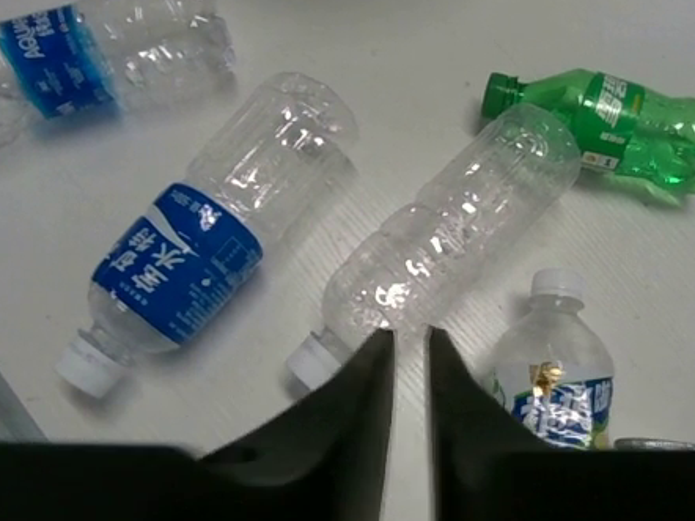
Tap the green bottle near x=636, y=133 on its left side, camera view. Does the green bottle near x=636, y=133 end up farther or closer, relative to the white cap near x=84, y=367? Answer in JSON. -> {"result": "farther"}
In the camera's view, would moving the gripper a little to the left bring it sideways nearer to the white cap near x=84, y=367? Answer in JSON. -> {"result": "yes"}
Pushing it away from the image centre, which direction does the green bottle near x=636, y=133 go: right or left? Answer in JSON. -> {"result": "right"}
Using the usual image convention with the origin at the top-left corner, which has a greater row index: the white cap near x=84, y=367 or the green bottle near x=636, y=133? Answer in JSON. -> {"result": "the white cap"}
